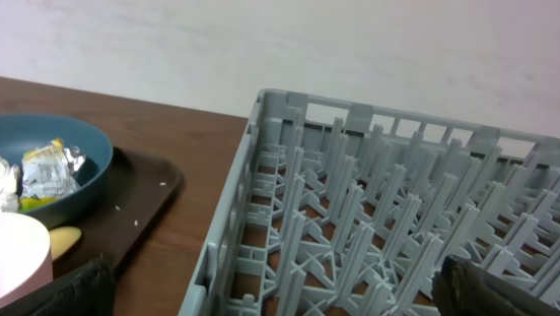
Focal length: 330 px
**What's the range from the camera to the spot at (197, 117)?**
It's about 57.7 centimeters away.

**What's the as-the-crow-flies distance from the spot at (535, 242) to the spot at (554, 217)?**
About 8.4 centimeters.

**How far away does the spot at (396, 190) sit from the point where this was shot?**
35.8 centimeters, roughly.

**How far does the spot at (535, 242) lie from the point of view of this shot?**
That's 39.9 centimeters.

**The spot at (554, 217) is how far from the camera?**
The depth is 44.9 centimeters.

